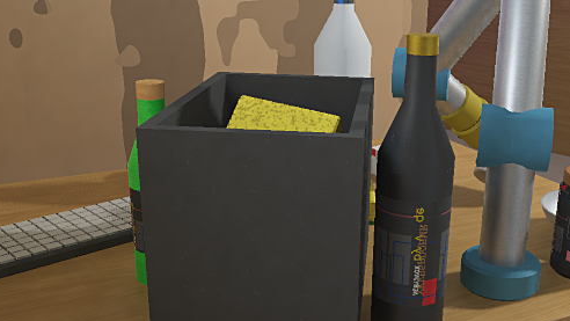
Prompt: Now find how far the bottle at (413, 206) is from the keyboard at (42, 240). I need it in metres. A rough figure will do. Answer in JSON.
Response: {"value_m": 0.50}

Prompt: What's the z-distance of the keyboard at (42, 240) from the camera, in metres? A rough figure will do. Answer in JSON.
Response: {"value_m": 0.91}

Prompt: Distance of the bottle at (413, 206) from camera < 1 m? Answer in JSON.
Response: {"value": true}

